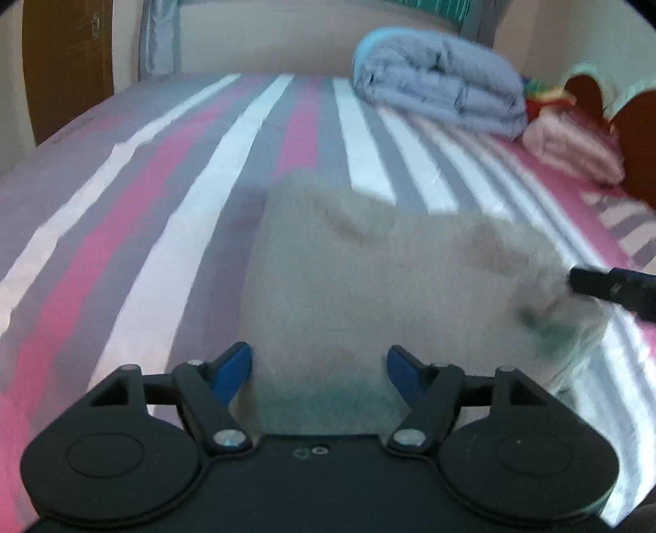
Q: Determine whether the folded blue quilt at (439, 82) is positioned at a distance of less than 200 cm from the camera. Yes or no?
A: yes
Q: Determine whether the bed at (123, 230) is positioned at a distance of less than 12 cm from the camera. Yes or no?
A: no
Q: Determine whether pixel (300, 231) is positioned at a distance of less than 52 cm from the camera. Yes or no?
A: yes
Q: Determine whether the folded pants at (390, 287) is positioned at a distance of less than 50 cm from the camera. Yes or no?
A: yes
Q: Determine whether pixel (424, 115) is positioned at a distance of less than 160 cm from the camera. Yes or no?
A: yes
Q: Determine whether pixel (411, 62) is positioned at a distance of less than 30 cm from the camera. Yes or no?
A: no
